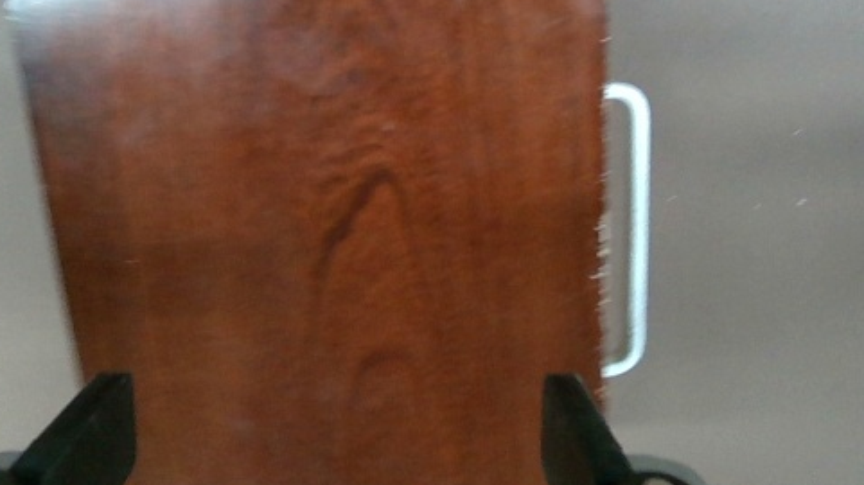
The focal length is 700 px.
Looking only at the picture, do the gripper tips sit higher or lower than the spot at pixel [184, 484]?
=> Higher
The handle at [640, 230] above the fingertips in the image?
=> Yes
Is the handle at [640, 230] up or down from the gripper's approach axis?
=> Down
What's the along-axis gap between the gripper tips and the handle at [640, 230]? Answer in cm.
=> 36.7 cm
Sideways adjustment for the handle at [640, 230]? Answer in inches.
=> Right by 8.2 in
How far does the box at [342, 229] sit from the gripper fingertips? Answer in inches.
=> 6.2 in
